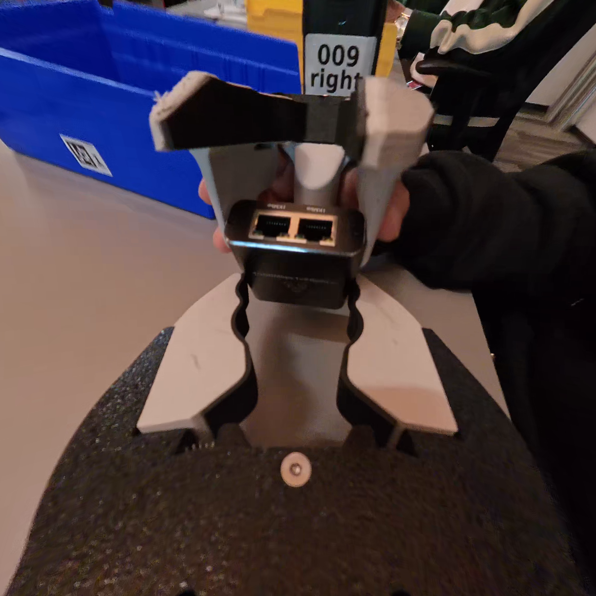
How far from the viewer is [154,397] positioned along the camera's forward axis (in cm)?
6.7

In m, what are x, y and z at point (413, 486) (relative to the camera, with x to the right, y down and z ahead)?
(0.021, 0.035, 0.047)

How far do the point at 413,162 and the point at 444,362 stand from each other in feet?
0.19

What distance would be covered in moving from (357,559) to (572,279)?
30.6 cm

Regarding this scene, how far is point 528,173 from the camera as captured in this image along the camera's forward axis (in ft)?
0.76

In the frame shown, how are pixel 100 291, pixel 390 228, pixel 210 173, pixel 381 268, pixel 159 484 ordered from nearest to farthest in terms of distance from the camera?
pixel 159 484
pixel 210 173
pixel 390 228
pixel 100 291
pixel 381 268

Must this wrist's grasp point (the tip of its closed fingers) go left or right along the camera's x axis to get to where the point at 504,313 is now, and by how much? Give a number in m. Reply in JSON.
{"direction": "right", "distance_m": 0.216}

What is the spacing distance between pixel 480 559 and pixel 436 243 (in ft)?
0.69

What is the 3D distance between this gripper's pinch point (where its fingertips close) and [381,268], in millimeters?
125

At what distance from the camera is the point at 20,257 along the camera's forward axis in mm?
206

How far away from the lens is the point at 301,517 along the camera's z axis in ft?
0.14

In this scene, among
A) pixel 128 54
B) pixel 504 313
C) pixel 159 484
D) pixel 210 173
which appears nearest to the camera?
pixel 159 484

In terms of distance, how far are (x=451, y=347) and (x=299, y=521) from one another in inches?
7.67

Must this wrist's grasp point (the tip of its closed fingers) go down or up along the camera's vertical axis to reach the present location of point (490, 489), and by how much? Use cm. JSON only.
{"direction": "down", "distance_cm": 4.9}

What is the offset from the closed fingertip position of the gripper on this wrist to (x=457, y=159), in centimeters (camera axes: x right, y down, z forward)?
(13.2, -10.4, 6.3)

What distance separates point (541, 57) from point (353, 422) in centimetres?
106.9

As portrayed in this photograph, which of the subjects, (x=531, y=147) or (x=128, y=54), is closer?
(x=128, y=54)

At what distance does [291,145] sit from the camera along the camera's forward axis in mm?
132

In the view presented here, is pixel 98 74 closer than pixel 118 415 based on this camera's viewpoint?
No

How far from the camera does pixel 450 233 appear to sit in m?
0.20

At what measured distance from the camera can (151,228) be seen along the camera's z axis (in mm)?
239

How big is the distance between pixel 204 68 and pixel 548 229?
423 mm

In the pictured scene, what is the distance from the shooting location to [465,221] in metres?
0.20

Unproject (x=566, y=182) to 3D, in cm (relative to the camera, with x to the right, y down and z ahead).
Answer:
(23.1, -9.9, 21.5)

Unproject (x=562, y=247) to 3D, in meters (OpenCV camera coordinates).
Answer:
(0.223, -0.042, 0.211)

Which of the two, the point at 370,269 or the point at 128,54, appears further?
the point at 128,54

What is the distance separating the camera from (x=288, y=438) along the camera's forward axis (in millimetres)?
150
